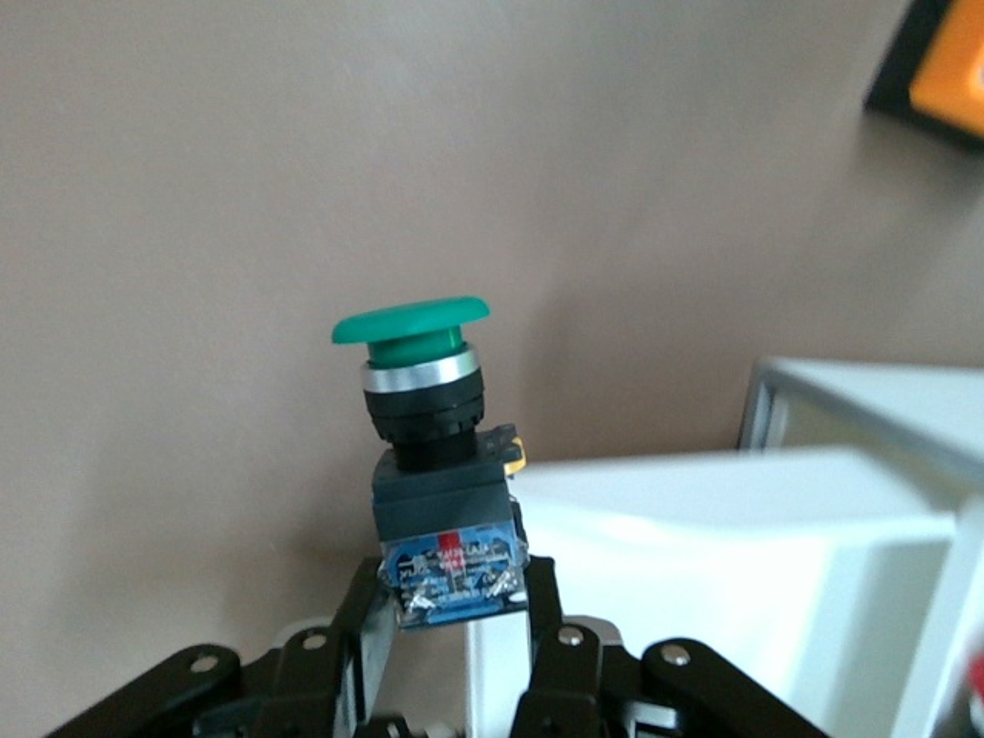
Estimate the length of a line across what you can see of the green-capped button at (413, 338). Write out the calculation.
Physical span: about 1.4 cm
Edge pixels: (408, 305), (417, 363)
Apparent span = sqrt((417 - 408)^2 + (363 - 305)^2) = 59 px
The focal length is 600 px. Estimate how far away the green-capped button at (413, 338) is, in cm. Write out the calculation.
Depth = focal length * physical span / apparent span = 600 * 1.4 / 59 = 14.2 cm
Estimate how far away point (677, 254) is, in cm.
31.2
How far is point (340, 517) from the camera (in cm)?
34.1
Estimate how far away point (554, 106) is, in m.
0.284
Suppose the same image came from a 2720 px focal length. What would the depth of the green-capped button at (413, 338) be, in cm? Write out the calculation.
Depth = focal length * physical span / apparent span = 2720 * 1.4 / 59 = 64.5 cm
